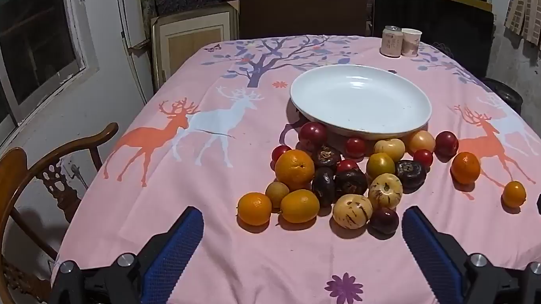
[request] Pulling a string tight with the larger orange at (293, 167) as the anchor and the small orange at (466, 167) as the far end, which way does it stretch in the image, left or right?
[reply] right
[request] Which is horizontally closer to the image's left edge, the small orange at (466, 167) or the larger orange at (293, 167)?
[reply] the larger orange
